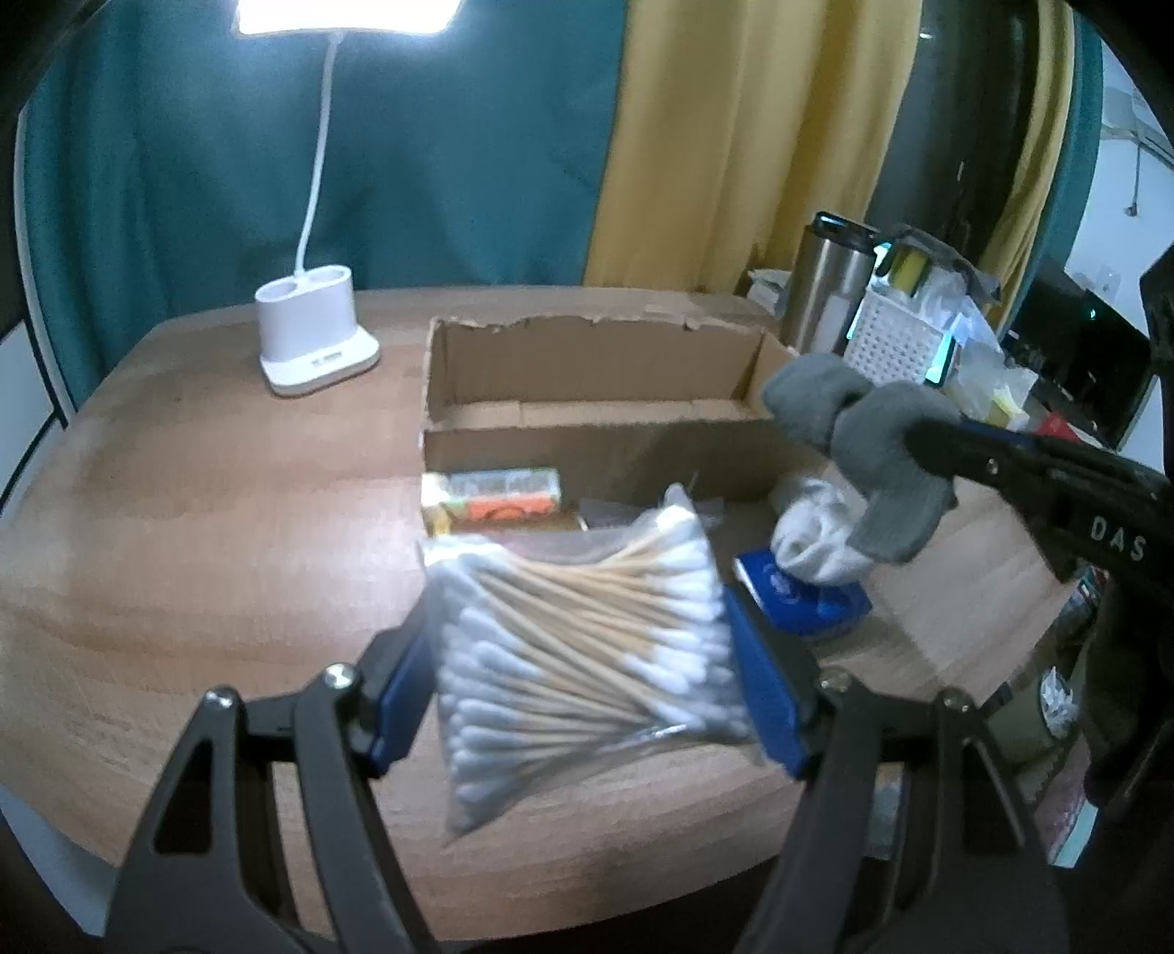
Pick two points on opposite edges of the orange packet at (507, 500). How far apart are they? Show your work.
Real span ≈ 6.3 cm
Edges: (421, 504), (561, 498)
Span in the image = sqrt((561 - 421)^2 + (504 - 498)^2) = 140 px
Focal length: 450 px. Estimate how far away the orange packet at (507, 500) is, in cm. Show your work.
Distance from the camera = focal length * real span / span in the image = 450 * 6.3 / 140 = 20.2 cm
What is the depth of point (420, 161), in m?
0.379
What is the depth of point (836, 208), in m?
0.517
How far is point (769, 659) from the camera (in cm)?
8.1
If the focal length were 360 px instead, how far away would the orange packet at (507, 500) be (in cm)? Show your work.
Distance from the camera = focal length * real span / span in the image = 360 * 6.3 / 140 = 16.2 cm
